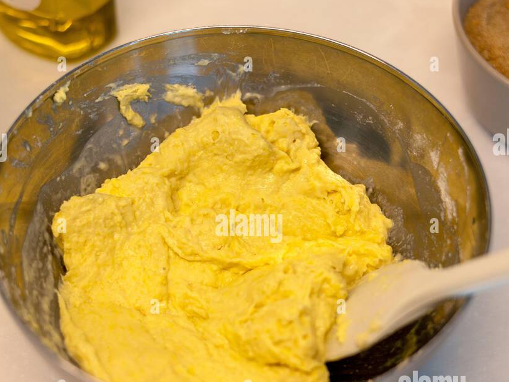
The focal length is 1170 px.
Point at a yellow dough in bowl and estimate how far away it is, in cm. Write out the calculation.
Position in the image: (217, 264)
Edges: (72, 353), (362, 186)
Apparent size = sqrt((362 - 72)^2 + (353 - 186)^2) = 335 px
Actual size: about 17.1 cm
Depth = focal length * actual size / apparent size = 1170 * 17.1 / 335 = 59.7 cm
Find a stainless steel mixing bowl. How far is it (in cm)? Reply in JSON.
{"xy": [269, 79], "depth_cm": 65.2}
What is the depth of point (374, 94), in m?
0.631
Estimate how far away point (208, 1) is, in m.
0.752
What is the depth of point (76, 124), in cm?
62.6
